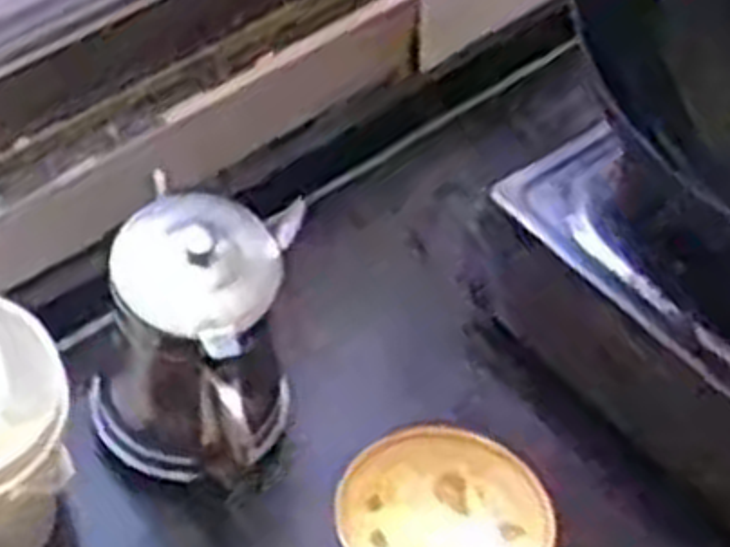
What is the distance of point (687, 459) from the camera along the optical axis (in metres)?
0.792

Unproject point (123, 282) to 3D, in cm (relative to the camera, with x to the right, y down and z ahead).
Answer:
(-12.7, 0.5, 73.8)

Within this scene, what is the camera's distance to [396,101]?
0.980 m

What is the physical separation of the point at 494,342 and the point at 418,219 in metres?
0.144

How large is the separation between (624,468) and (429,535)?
119mm

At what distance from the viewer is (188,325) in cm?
73.6

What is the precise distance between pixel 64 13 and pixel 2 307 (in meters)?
0.203

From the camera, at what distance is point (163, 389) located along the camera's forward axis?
0.771m

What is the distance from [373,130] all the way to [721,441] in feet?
1.105

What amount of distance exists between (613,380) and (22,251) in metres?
0.375

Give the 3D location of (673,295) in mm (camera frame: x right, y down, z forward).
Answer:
(169, 13, 812)

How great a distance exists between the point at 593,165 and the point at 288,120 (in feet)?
0.766

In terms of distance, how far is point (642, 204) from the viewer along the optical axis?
832 millimetres

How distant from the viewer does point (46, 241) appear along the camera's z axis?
2.965 ft

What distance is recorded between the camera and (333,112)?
0.985 meters

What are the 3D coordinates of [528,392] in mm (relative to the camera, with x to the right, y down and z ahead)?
(97, 72, 863)

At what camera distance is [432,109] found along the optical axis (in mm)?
977
